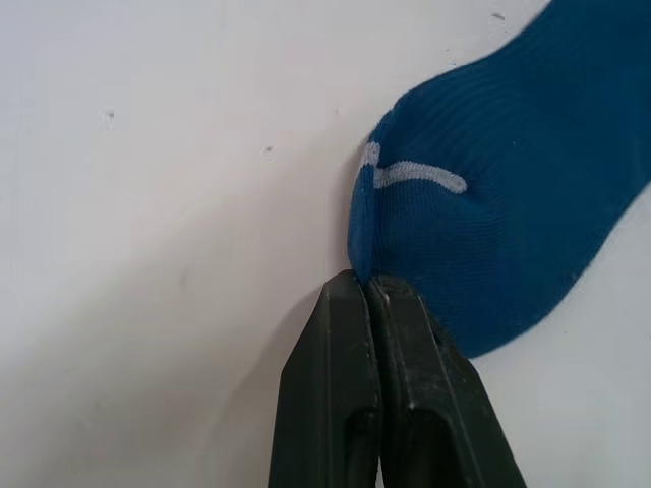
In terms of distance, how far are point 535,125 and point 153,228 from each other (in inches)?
4.46

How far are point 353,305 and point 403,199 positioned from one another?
0.128ft

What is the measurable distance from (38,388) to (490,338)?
10.0 cm

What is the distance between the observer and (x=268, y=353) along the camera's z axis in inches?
3.57

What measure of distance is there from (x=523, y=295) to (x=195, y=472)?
0.09 meters

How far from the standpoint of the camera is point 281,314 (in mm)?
94

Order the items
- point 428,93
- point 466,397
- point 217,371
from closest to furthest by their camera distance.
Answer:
1. point 466,397
2. point 217,371
3. point 428,93

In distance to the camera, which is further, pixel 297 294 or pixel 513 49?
pixel 513 49

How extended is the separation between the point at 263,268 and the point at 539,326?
2.81 inches

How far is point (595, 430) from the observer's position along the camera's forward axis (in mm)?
99

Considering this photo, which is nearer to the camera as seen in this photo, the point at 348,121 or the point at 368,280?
the point at 368,280

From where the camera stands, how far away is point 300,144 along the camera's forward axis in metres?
0.11

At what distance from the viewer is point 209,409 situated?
8.4 centimetres

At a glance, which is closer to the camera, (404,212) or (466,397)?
(466,397)

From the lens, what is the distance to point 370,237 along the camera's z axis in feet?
0.33

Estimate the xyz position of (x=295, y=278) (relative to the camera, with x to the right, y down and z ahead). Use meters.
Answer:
(-0.007, 0.009, 0.098)

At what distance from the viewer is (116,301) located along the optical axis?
88 millimetres

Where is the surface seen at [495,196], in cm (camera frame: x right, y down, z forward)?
(4.7, -1.2, 10.9)

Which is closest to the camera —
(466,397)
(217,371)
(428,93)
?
(466,397)

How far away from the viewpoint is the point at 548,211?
0.11 m

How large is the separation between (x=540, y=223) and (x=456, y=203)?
0.03 meters

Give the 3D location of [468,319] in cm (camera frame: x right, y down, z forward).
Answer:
(3.6, 1.9, 10.0)

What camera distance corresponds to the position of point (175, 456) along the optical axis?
3.11 inches
